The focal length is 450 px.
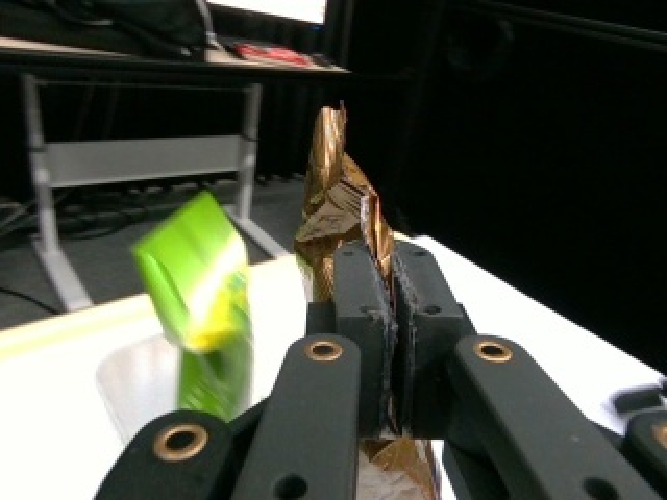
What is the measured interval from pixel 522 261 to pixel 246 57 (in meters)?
1.02

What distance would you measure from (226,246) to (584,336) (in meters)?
0.45

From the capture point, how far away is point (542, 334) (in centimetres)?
50.4

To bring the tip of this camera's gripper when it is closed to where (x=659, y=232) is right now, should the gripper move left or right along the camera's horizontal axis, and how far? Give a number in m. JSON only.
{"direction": "right", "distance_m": 0.815}

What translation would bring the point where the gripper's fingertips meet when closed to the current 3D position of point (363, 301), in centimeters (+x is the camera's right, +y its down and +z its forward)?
(-0.6, 0.2, -2.9)

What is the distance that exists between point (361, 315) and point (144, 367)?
9.57 inches

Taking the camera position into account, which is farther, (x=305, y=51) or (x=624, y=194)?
(x=305, y=51)

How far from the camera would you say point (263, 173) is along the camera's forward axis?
229.1 cm

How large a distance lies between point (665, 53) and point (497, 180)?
0.53m

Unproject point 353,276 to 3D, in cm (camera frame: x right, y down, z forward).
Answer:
(0.4, 0.5, 9.3)

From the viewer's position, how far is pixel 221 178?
86.11 inches

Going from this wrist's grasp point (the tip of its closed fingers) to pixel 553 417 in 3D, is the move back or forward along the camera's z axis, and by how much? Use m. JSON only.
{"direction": "back", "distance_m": 0.057}

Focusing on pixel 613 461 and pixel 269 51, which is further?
pixel 269 51

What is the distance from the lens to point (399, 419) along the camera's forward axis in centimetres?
8.6

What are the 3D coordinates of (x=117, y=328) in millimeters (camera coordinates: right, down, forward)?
(-188, 68, 396)

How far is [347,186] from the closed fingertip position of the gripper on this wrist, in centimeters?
3.4

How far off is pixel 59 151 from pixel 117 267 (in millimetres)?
411

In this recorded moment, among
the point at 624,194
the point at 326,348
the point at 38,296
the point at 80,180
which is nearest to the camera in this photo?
the point at 326,348

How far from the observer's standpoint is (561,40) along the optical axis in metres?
1.22

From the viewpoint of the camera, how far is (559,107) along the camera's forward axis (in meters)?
1.25

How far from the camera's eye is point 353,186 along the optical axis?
0.13 m

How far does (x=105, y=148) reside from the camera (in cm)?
151.1

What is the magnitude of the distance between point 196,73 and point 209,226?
0.93m

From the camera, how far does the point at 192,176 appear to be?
6.960 feet

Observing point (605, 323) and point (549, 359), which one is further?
point (605, 323)

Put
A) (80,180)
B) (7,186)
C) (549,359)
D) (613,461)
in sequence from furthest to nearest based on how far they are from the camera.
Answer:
(7,186) > (80,180) > (549,359) > (613,461)

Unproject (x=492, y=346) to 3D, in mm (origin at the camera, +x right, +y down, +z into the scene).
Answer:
(26, 16, 74)
